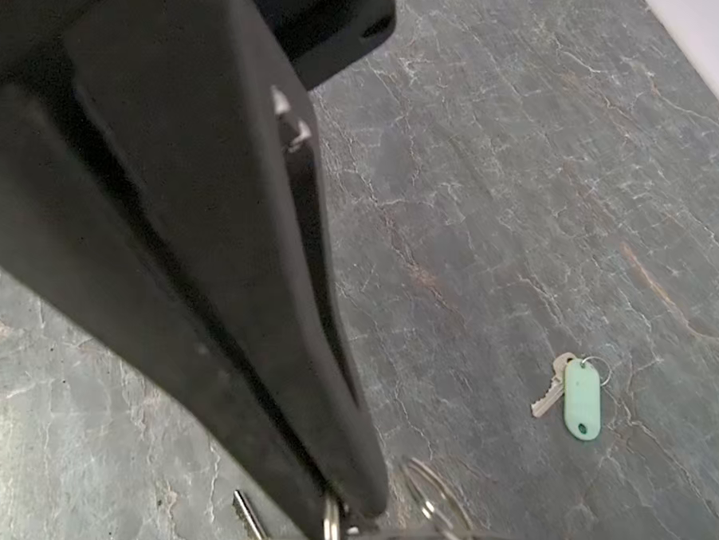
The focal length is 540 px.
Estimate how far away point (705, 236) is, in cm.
42.6
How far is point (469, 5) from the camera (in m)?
0.54
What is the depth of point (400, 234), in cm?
38.0
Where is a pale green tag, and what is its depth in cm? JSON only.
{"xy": [583, 379], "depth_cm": 34.0}
